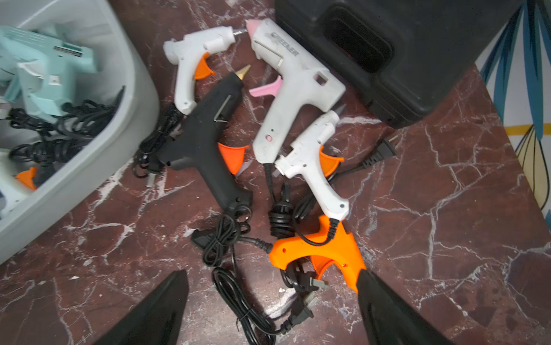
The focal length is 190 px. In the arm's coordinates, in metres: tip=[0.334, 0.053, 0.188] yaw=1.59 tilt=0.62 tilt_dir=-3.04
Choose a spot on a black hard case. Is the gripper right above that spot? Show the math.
Black hard case: pixel (388, 45)
Going straight down, the gripper lands at: (278, 232)
Offset right in the picture ≈ 0.127 m
Offset up in the picture ≈ 0.204 m
Picture right, in the arm's axes = (cos(yaw), sin(yaw)) = (cos(1.59), sin(1.59)) = (-0.019, 1.000)
Picture up, in the arm's axes = (-sin(yaw), cos(yaw)) = (-1.000, -0.019)
Move = offset right × picture right + offset up × picture up = 0.127 × (-0.019, 1.000) + 0.204 × (-1.000, -0.019) = (-0.206, 0.123) m
Target = tip + move = (0.334, 0.053) + (-0.206, 0.123) = (0.128, 0.176) m
Distance to move = √((-0.206)² + 0.123²) = 0.240 m
Lined up (within 0.02 m)? 0.240 ≥ 0.02, so no
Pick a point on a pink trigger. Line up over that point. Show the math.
Pink trigger: pixel (269, 88)
Going straight down, the gripper lands at: (278, 232)
Offset right in the picture ≈ -0.014 m
Offset up in the picture ≈ 0.178 m
Picture right, in the arm's axes = (cos(yaw), sin(yaw)) = (cos(1.59), sin(1.59)) = (-0.019, 1.000)
Picture up, in the arm's axes = (-sin(yaw), cos(yaw)) = (-1.000, -0.019)
Move = offset right × picture right + offset up × picture up = -0.014 × (-0.019, 1.000) + 0.178 × (-1.000, -0.019) = (-0.178, -0.017) m
Target = tip + move = (0.334, 0.053) + (-0.178, -0.017) = (0.156, 0.036) m
Distance to move = √((-0.178)² + (-0.017)²) = 0.179 m
Lined up before moving (within 0.02 m)? 0.179 ≥ 0.02, so no
